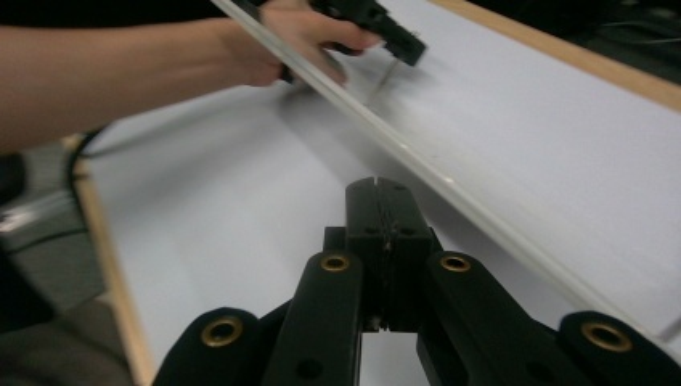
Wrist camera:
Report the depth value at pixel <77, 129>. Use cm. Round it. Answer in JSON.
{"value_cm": 26}
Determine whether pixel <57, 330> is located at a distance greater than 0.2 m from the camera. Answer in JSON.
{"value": true}
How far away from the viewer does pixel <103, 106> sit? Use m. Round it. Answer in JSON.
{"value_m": 0.26}
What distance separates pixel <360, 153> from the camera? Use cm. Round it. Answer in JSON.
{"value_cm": 33}
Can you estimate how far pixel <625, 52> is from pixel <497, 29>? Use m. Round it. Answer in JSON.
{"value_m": 1.54}
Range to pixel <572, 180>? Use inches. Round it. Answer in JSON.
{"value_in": 12}
